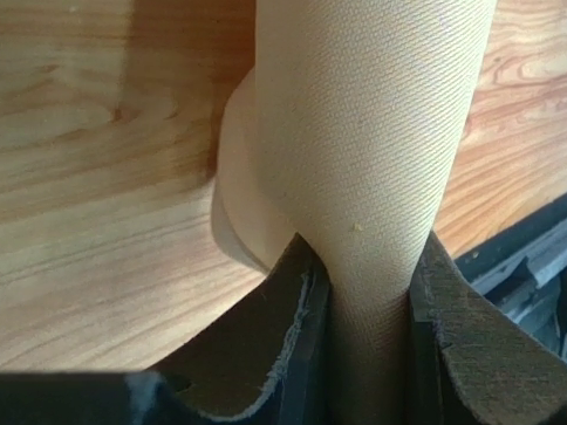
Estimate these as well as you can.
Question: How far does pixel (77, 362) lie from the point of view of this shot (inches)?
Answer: 6.5 inches.

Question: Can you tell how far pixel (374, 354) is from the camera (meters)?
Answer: 0.112 meters.

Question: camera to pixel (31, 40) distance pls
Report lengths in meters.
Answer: 0.133 meters.

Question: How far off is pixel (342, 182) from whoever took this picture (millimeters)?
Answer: 108 millimeters.

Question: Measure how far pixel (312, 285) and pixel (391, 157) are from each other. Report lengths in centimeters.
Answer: 2.1 centimeters.

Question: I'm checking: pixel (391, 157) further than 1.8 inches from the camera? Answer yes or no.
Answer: Yes.

